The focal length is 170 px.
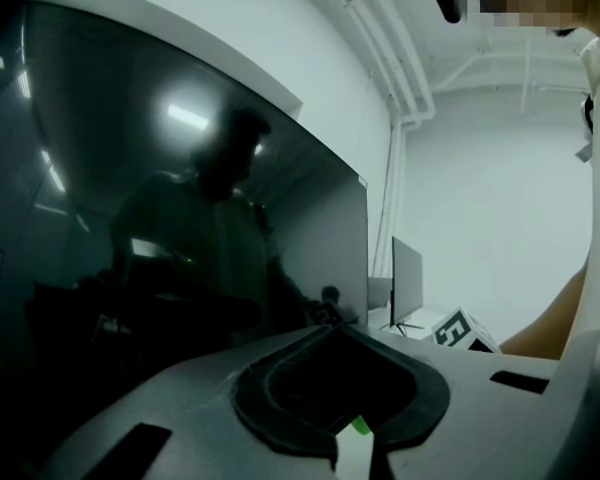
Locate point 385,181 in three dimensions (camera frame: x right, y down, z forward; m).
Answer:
(0.794, -0.558, 1.460)

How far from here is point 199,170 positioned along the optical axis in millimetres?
107

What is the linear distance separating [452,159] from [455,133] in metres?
0.378

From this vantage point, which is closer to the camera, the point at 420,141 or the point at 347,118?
the point at 347,118

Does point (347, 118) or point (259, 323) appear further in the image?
point (347, 118)

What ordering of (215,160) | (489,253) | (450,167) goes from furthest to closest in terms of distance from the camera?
(450,167) → (489,253) → (215,160)

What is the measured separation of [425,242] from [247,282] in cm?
171.3

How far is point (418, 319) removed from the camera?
1002mm

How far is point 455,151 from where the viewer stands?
1253 mm

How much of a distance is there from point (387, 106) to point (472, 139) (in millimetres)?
999

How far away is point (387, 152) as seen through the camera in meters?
1.467

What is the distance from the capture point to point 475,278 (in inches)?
39.20

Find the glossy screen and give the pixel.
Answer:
[166,212]

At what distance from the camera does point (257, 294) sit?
126 millimetres

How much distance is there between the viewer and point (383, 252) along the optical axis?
135.0cm

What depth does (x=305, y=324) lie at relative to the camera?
0.147m

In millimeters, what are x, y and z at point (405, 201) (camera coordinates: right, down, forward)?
(1072, -406, 1558)
